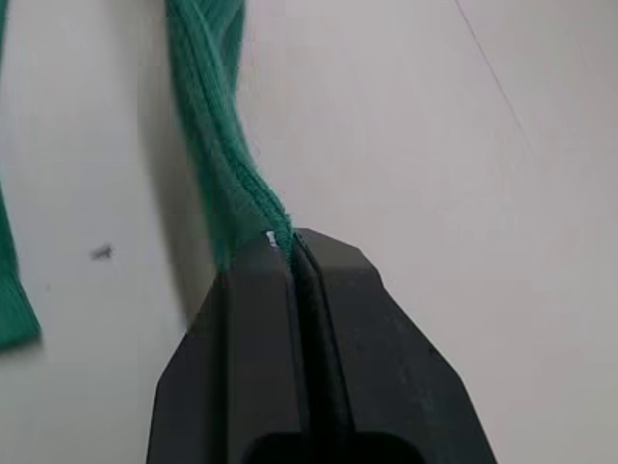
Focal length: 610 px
Distance of the point at (8, 363) from the lens? -> Approximately 6.0 inches
Give me the depth of the point at (279, 233). -> Approximately 3.5 inches
Length of the straight line joining the point at (122, 272) and the point at (504, 65)? -> Approximately 10.7 inches
From where this photo was taken, how far away is the point at (99, 275)? -> Approximately 6.9 inches
camera to the point at (148, 273) distance pls -> Approximately 7.2 inches
